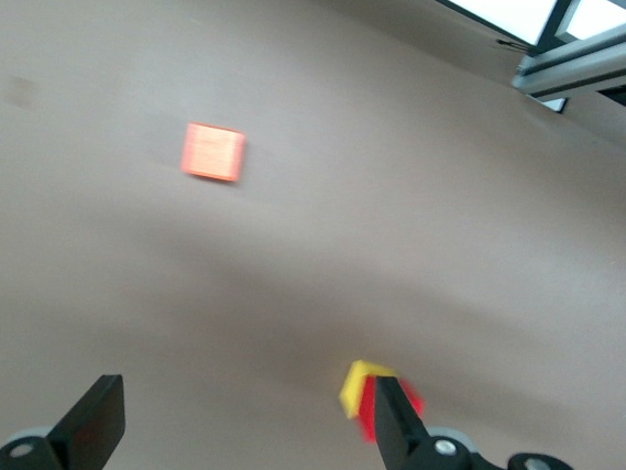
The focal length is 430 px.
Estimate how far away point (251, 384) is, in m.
0.505
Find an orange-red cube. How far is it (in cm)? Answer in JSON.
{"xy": [215, 153], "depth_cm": 42.3}
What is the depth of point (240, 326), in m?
0.495
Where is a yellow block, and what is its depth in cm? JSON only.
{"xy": [354, 384], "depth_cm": 49.1}
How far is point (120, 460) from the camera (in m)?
0.502
